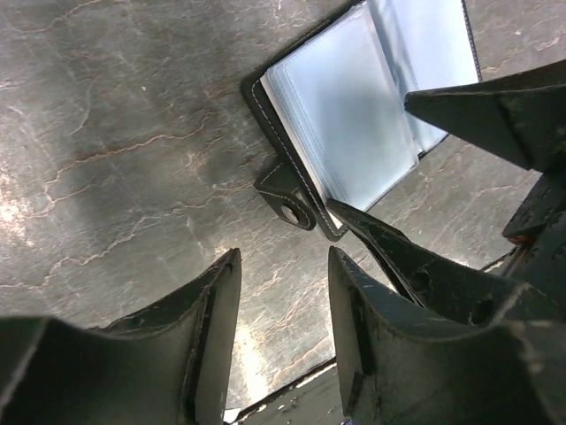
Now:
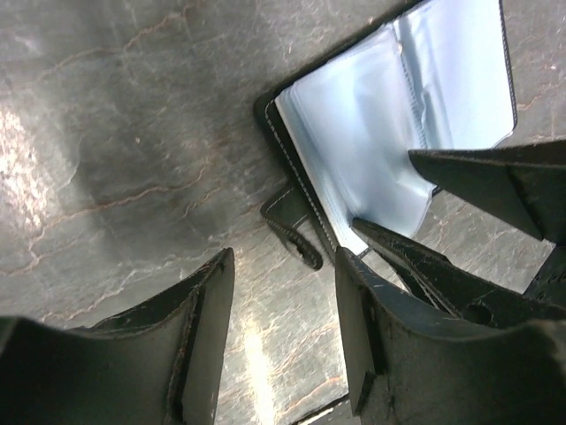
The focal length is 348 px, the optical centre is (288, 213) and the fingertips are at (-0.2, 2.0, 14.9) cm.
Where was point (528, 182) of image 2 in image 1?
[514, 109]
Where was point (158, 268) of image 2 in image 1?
[167, 215]
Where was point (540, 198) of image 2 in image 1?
[527, 124]
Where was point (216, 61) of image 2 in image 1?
[213, 15]
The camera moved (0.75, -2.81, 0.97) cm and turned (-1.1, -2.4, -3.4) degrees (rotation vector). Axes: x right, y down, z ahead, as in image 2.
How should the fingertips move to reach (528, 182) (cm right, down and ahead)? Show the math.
In image 1: (514, 109)
Lens distortion: small
With the camera's turn undone = (514, 109) rotated by (1.1, 2.4, 3.4) degrees = (543, 113)
Parallax in y = 113 - 182 = -69 px
Pixels from centre = 113 - 213 = -100 px
Depth = (focal length * move down - pixels from centre * move ahead) / parallax = (348 * (-2.81) - (-100) * 0.97) / (-69) = (-977.88 - (-97)) / (-69) = -880.88 / (-69) = 12.8 cm
Right of the camera ≈ 9.0 cm
Down from the camera ≈ -1.1 cm
Offset = (right, down, depth) - fingertips = (9.0, -1.1, 12.8) - (-0.2, 2.0, 14.9) = (9.2, -3.1, -2.1) cm
Would closing now pinch that exact spot? no
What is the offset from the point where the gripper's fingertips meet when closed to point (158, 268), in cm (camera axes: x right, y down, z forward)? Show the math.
In image 1: (167, 215)
Lens distortion: small
With the camera's turn undone = (167, 215) rotated by (1.1, 2.4, 3.4) degrees = (183, 202)
Parallax in y = 202 - 268 = -66 px
Pixels from centre = 202 - 213 = -11 px
Depth = (focal length * move down - pixels from centre * move ahead) / parallax = (348 * (-2.81) - (-11) * 0.97) / (-66) = (-977.88 - (-10.67)) / (-66) = -967.21 / (-66) = 14.7 cm
Right of the camera = (x - centre x) * depth / focal length = (158 - 288) * 14.7 / 348 = -5.5 cm
Down from the camera = (y - centre y) * depth / focal length = (268 - 213) * 14.7 / 348 = 2.3 cm
Offset = (right, down, depth) - fingertips = (-5.5, 2.3, 14.7) - (-0.2, 2.0, 14.9) = (-5.3, 0.3, -0.2) cm
Would closing now pinch that exact spot? no
